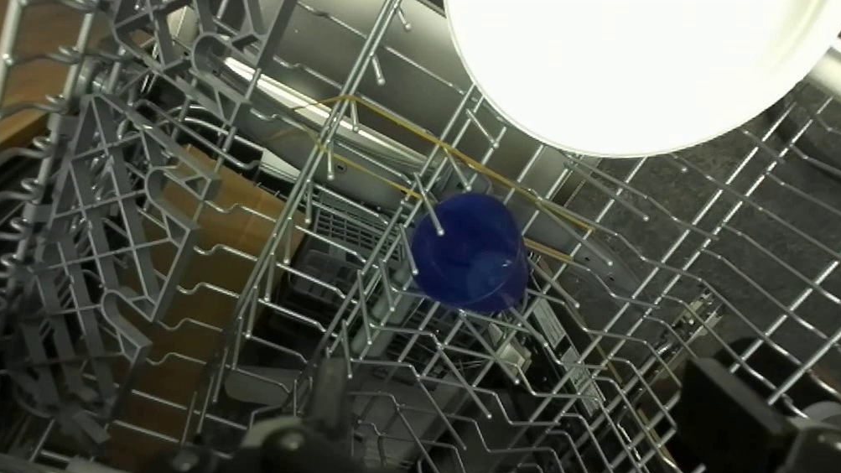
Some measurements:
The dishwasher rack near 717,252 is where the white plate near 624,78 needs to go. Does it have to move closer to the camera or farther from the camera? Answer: farther
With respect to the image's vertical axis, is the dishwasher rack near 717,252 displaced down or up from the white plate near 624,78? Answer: down
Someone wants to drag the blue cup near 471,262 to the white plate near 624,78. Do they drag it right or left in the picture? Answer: right
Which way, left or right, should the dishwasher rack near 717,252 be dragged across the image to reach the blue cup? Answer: left
